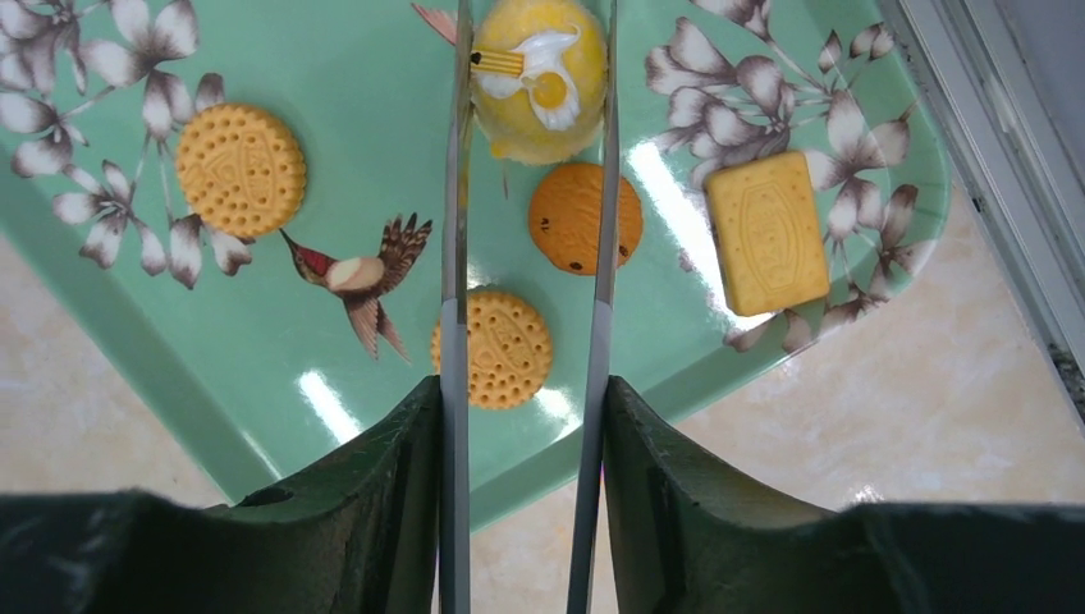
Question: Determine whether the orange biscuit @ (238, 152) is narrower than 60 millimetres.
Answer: Yes

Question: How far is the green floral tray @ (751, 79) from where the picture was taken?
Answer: 19.8 centimetres

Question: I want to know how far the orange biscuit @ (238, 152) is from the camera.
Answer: 20.4 centimetres

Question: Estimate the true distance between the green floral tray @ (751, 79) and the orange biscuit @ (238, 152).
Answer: 19.0 centimetres

